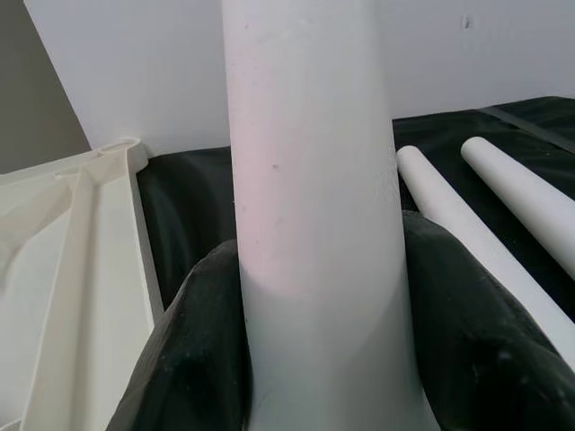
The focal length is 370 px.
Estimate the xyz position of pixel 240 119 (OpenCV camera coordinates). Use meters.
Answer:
(-0.009, -0.018, 0.071)

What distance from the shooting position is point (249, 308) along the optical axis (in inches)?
2.70

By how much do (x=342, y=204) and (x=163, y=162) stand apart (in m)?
0.429

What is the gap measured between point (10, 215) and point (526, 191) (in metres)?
0.437

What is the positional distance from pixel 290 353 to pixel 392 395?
0.065 ft

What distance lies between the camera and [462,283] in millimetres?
61

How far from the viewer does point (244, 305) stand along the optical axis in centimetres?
6.9

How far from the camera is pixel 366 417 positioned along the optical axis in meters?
0.064

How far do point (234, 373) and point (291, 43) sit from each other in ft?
0.196

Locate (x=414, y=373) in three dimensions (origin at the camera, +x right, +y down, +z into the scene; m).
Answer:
(0.024, 0.030, 0.067)

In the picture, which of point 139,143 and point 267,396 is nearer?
point 267,396

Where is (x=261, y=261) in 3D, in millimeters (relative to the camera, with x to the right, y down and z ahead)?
(-5, 9, 67)

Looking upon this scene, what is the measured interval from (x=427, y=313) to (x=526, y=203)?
260mm

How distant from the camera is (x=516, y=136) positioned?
40.1 centimetres

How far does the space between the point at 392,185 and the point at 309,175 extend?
0.017 metres

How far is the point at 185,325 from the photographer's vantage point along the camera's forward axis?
5.9 cm

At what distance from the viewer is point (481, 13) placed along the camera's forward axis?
399 mm

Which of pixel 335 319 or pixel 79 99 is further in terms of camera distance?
pixel 79 99

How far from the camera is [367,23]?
70mm

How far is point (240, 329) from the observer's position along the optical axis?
0.067 m
